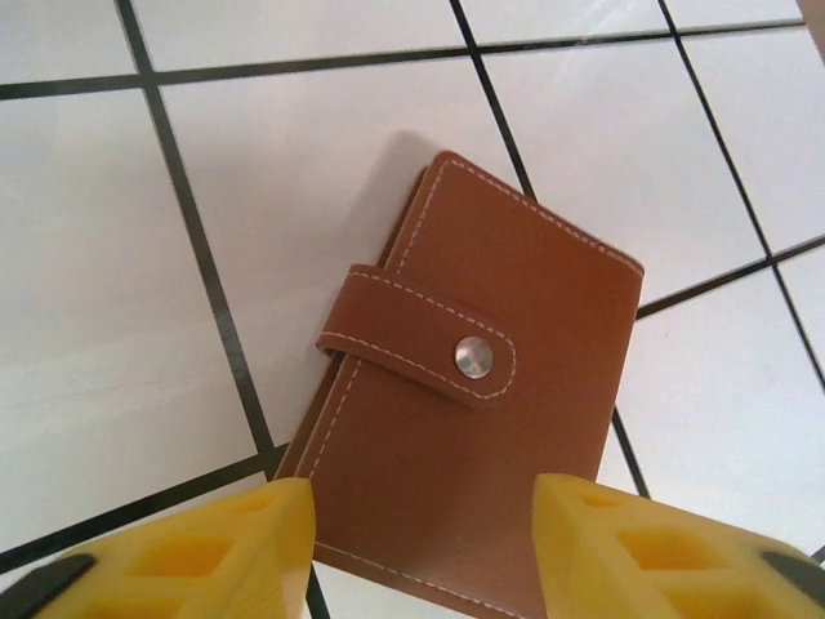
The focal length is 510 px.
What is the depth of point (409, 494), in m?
0.112
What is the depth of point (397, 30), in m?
0.160
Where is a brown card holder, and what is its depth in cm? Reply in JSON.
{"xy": [422, 454], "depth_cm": 11.4}
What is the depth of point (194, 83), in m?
0.133
